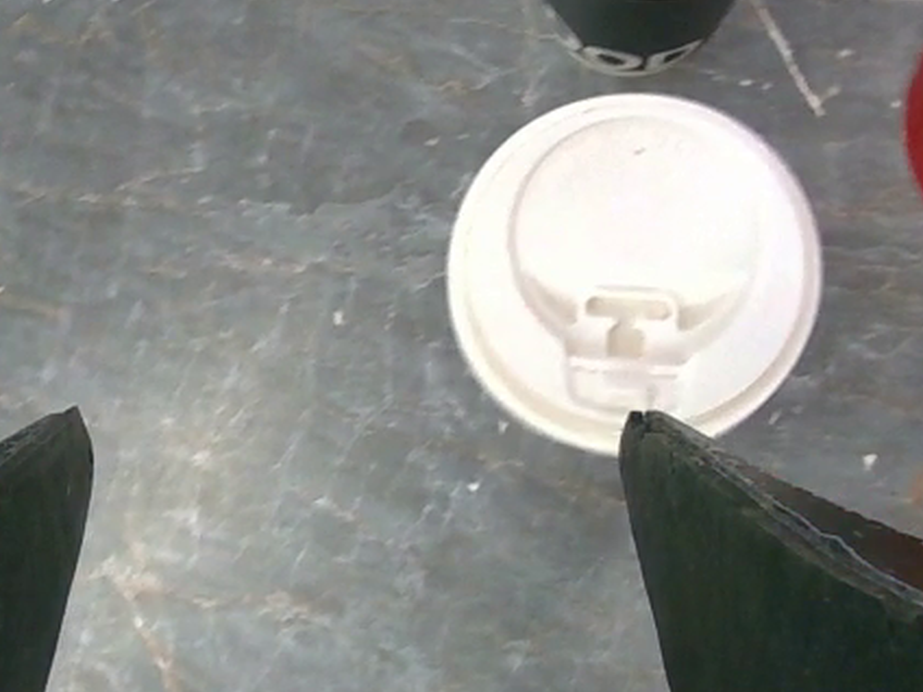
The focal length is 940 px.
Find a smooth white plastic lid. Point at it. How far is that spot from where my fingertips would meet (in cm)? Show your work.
Where the fingertips would meet: at (353, 431), depth ≈ 15.0 cm
Smooth white plastic lid: at (634, 273), depth ≈ 22.3 cm
Forward = object depth − fingertip depth = 22.3 − 15.0 = 7.3 cm
Right of the fingertips ≈ 6.6 cm
Down from the fingertips ≈ -2.9 cm
Total distance = √(forward² + right² + down²) = √(7.3² + 6.6² + (-2.9)²) = 10.3 cm
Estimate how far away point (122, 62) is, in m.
0.385
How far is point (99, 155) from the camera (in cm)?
38.2
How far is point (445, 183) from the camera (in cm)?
35.4
